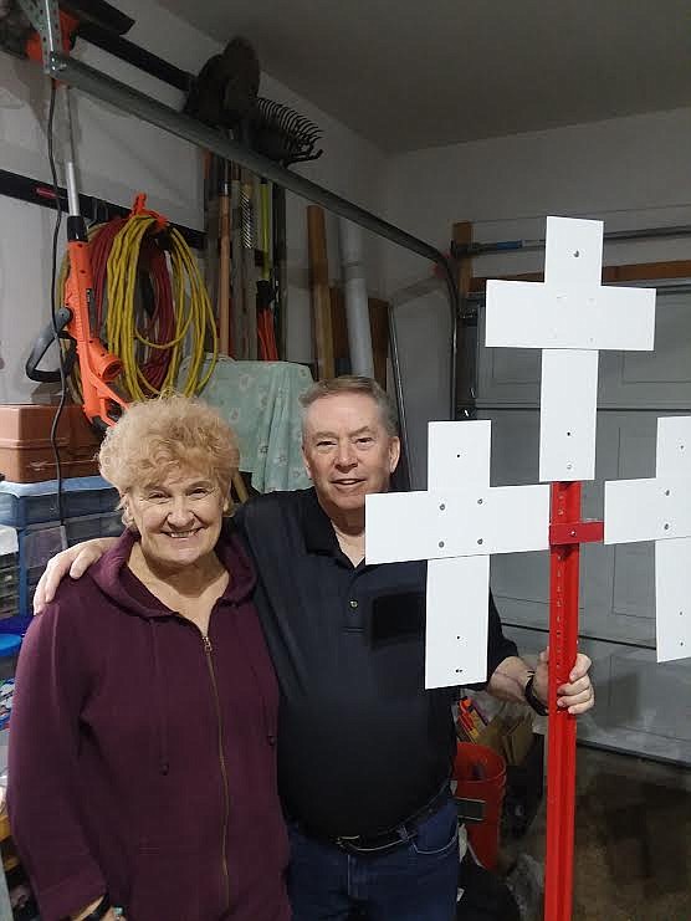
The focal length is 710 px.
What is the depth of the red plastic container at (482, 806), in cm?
218.4
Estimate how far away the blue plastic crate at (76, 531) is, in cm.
160.4
